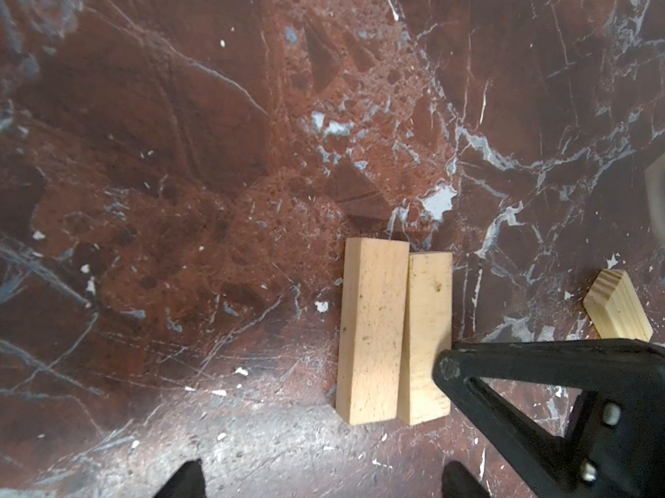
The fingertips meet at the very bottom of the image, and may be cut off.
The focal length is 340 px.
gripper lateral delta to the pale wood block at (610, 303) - right 18.3 centimetres
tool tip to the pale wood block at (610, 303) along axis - 12.7 centimetres
